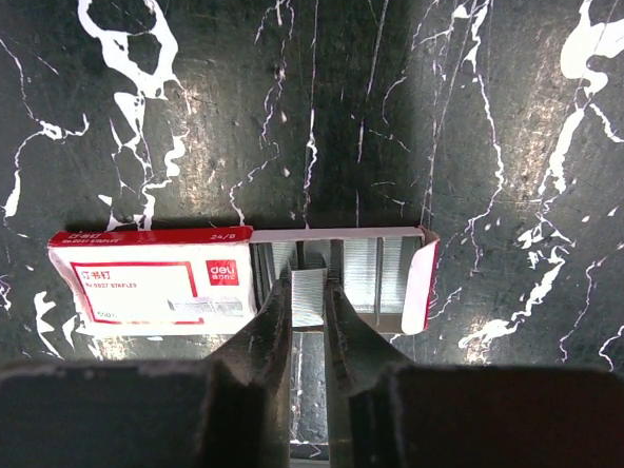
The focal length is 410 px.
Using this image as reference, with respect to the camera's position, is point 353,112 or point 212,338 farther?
point 212,338

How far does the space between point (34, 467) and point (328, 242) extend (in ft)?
0.37

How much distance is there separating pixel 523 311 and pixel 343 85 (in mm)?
107

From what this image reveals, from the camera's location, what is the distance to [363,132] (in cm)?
12.4

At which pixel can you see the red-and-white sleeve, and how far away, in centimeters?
[149,286], 14.2 centimeters

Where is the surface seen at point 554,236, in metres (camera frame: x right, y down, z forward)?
(0.082, 0.001, 0.138)

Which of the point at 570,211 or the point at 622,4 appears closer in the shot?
the point at 622,4

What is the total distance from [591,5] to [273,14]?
8.3 cm

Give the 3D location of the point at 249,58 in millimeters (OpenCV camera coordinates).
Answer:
(-17, -49, 116)

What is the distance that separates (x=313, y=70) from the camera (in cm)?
11.6

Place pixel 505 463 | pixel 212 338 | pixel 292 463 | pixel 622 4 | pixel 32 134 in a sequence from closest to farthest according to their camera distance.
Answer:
pixel 505 463, pixel 622 4, pixel 32 134, pixel 212 338, pixel 292 463

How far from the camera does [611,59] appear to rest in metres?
0.11

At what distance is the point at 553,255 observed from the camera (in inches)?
5.58

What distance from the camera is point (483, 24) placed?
10.9cm

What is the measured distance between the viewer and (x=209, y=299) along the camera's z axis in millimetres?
143

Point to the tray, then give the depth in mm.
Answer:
(386,286), 145 mm

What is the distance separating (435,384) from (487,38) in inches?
4.24

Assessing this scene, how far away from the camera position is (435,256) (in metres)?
0.14

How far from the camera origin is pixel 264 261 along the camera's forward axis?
14.1cm
